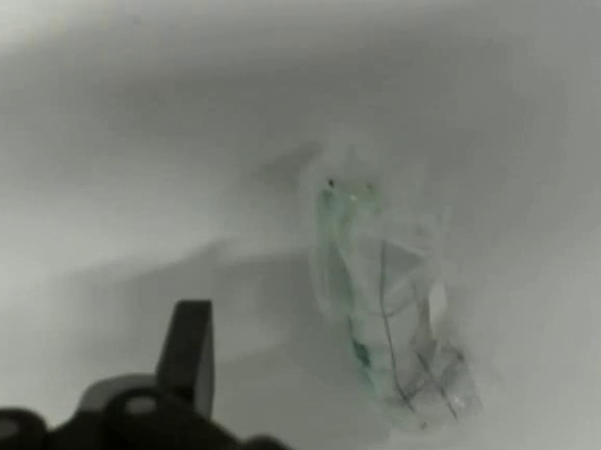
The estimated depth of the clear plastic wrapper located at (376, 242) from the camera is 8.3 in.
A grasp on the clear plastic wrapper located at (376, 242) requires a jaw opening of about 1.4 in.
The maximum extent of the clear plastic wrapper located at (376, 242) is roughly 3.4 in.
